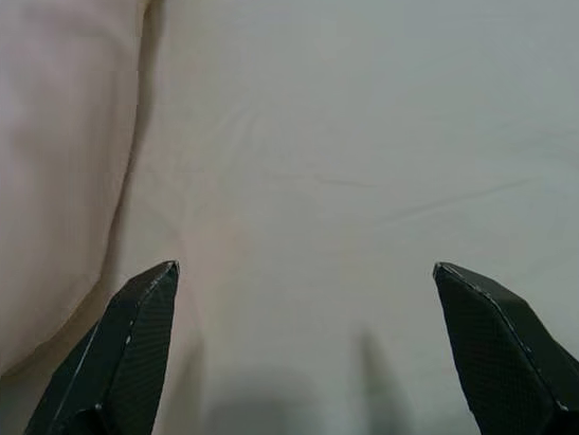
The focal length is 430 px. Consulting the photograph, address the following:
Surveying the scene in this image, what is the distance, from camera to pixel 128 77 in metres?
0.247

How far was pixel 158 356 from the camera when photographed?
9.1cm

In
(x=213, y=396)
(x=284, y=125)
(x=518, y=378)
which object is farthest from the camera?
(x=284, y=125)

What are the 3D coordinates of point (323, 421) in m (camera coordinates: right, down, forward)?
(0.014, 0.084, 0.176)

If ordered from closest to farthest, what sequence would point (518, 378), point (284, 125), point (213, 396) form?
point (518, 378) < point (213, 396) < point (284, 125)

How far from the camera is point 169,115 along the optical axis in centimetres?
29.8

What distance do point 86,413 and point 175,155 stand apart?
0.224 m

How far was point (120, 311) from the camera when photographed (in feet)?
0.271

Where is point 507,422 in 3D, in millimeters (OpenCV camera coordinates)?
(40, 38, 80)

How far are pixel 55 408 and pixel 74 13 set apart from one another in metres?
0.218

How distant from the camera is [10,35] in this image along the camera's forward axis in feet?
0.613

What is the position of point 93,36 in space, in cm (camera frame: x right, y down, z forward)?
(-10.5, -9.7, 22.6)

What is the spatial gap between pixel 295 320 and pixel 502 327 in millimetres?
125

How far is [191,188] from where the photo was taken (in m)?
0.252

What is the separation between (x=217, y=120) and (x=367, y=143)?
10.3cm

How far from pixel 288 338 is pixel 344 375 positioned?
0.097 feet

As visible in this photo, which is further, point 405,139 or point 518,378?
point 405,139

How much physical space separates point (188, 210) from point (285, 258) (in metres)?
0.065

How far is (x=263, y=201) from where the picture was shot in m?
0.234

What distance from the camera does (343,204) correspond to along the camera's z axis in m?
0.225

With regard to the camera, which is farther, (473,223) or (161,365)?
(473,223)

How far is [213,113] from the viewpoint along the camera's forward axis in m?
0.288

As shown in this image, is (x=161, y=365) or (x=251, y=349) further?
(x=251, y=349)
